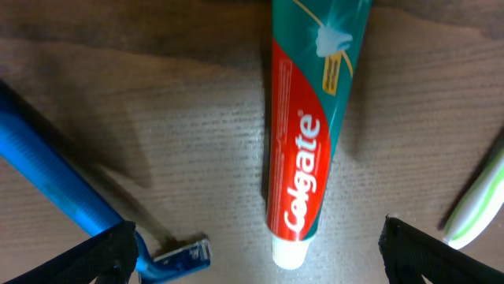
- To make the blue plastic razor located at (x=64, y=198)'s bounding box enclose the red-and-teal toothpaste tube located at (x=307, y=134) as well, do you extend it on the left or right side?
= right
- Suppose the photo is turned upside down. Does the red-and-teal toothpaste tube located at (x=307, y=134) end up nearer the bottom than the blue plastic razor located at (x=64, y=198)?
= yes
- In the picture, if the blue plastic razor located at (x=64, y=198) slid a little to the right, would the sideways gap between the blue plastic razor located at (x=64, y=198) and the red-and-teal toothpaste tube located at (x=307, y=134) widen?
= no
- When handing tools across in bottom-to-top image order, which of the red-and-teal toothpaste tube located at (x=307, y=134) or the blue plastic razor located at (x=64, y=198) passes over last?
= the red-and-teal toothpaste tube
